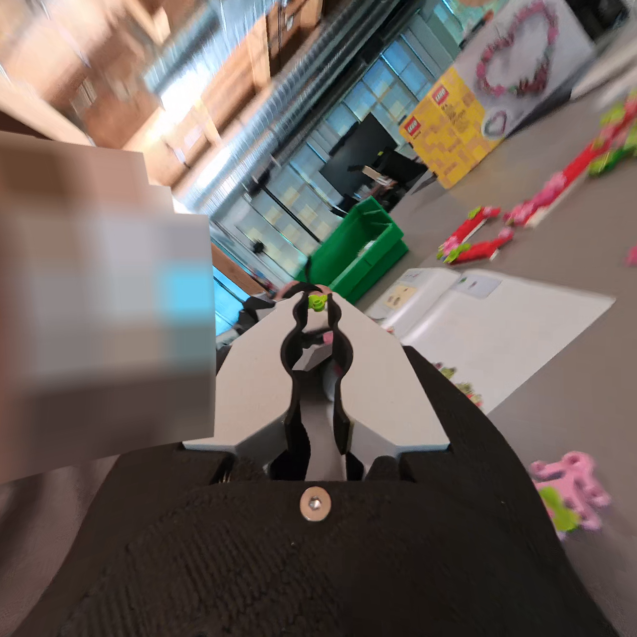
Of the pair the spot at pixel (603, 569) and the spot at pixel (149, 56), the one farther out is the spot at pixel (149, 56).
The distance from the camera to the spot at pixel (240, 34) is 8 ft.
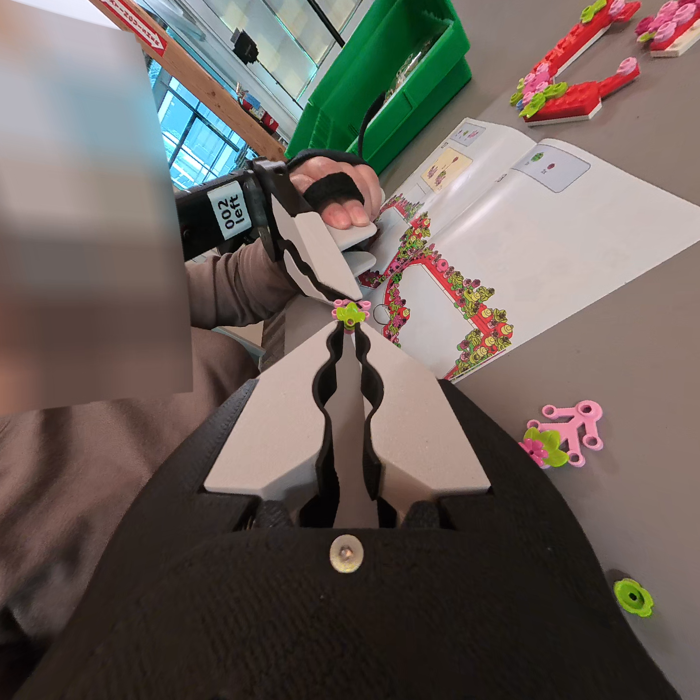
Of the pair the spot at pixel (240, 358) and the spot at pixel (471, 138), the one farther out is the spot at pixel (240, 358).
The distance from the camera to the spot at pixel (264, 153) is 9 ft.
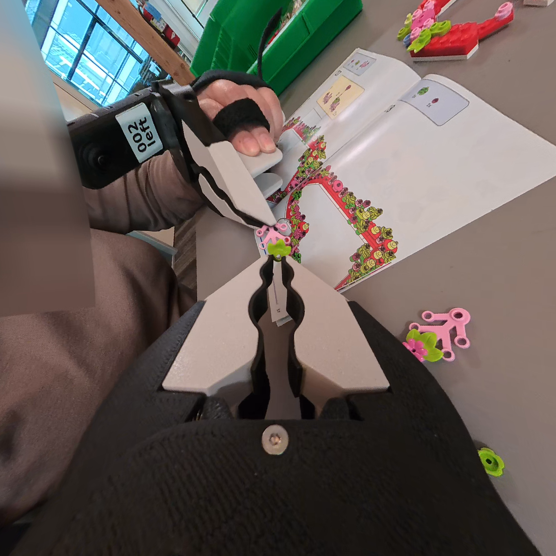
Of the pair the spot at pixel (286, 100) and the spot at pixel (113, 29), the one farther out is the spot at pixel (113, 29).
